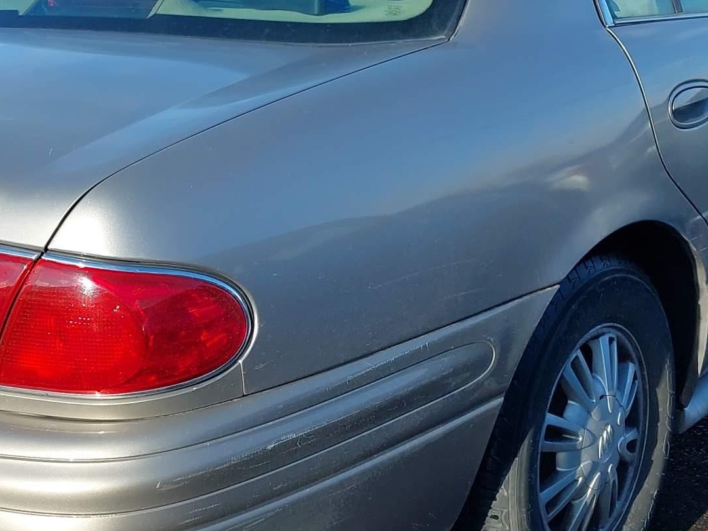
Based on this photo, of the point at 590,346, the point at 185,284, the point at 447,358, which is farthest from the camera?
the point at 590,346

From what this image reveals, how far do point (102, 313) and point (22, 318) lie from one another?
0.11m

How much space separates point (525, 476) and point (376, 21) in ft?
2.78

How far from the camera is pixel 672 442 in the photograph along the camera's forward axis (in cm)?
350

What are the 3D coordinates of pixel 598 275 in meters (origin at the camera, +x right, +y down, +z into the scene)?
(0.44, 0.02, 2.42)

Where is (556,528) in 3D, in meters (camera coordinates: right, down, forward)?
(0.39, 0.51, 2.54)

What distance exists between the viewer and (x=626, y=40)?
255 centimetres

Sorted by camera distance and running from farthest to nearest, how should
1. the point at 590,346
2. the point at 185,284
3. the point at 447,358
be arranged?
1. the point at 590,346
2. the point at 447,358
3. the point at 185,284

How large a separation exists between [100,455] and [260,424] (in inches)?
8.9

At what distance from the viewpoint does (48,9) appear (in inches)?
103

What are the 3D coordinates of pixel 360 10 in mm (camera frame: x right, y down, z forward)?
(11, -456, 2351)

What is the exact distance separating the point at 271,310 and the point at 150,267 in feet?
0.61

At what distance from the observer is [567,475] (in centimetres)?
251

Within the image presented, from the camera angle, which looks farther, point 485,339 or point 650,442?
point 650,442

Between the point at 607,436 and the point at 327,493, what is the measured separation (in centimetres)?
86

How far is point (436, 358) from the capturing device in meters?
2.05

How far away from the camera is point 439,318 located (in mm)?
2044

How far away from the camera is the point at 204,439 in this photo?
5.76 ft

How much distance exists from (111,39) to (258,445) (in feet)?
3.04

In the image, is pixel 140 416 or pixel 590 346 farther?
pixel 590 346

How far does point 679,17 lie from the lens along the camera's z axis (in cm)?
276

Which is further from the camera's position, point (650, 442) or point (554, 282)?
point (650, 442)

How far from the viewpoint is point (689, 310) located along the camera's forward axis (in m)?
2.81
